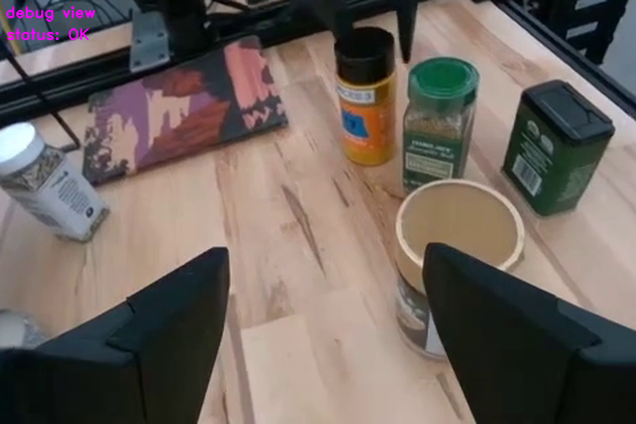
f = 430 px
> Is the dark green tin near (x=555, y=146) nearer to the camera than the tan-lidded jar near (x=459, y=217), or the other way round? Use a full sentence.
Of the two, the tan-lidded jar near (x=459, y=217) and the dark green tin near (x=555, y=146), the one nearest the camera is the tan-lidded jar.
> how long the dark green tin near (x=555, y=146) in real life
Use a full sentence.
Physically, the dark green tin near (x=555, y=146) is about 8.6 cm in length.
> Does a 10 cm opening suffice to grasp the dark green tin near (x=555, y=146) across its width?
yes
